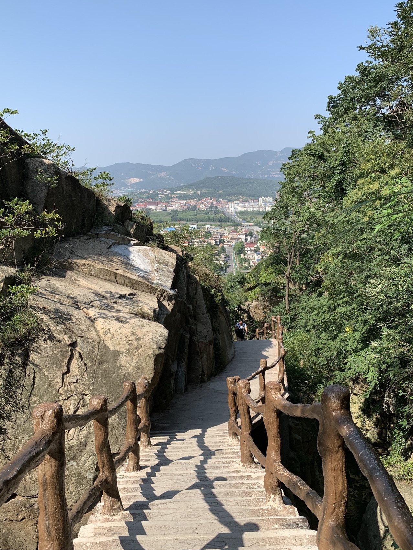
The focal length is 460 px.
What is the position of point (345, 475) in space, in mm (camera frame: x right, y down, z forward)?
(694, 1001, 2311)

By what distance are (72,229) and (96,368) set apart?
4.17 m

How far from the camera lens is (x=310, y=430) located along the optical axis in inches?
550

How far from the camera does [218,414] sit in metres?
9.83

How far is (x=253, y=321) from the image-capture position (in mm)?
31860

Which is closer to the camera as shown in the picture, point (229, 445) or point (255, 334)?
point (229, 445)

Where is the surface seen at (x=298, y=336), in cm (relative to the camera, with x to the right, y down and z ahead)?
(384, 257, 1918)

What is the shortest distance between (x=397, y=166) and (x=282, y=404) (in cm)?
1326

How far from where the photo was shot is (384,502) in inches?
66.5

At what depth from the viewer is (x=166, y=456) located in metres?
6.35

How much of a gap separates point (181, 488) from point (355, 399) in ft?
36.9

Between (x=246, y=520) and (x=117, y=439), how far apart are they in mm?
3499

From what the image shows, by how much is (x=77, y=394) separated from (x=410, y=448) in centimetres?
1022

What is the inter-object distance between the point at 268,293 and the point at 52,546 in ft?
93.6

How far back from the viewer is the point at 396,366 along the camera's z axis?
1024 cm

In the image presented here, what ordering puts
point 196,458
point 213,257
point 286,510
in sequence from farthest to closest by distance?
point 213,257 > point 196,458 > point 286,510

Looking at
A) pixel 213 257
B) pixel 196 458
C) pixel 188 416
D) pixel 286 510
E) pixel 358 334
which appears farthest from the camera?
pixel 213 257

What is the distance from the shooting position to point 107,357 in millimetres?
6990

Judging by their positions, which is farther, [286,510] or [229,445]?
[229,445]

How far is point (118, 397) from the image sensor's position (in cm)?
680

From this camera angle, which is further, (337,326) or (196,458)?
(337,326)

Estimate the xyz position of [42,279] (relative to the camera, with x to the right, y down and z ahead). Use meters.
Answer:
(-2.82, 0.07, 7.91)

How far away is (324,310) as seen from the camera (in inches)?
586
